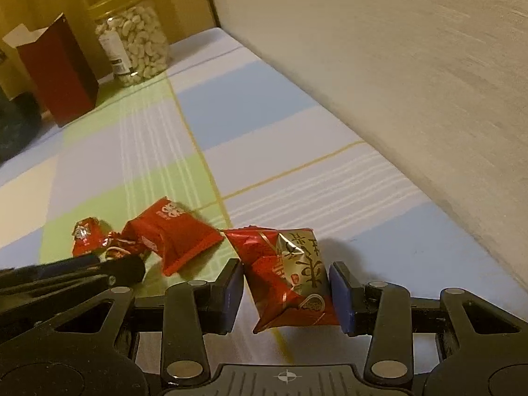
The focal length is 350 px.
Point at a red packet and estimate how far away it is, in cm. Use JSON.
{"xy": [286, 271], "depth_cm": 13.3}
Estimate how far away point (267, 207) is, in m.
0.243
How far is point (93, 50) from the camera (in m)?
0.511
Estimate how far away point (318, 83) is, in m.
0.316
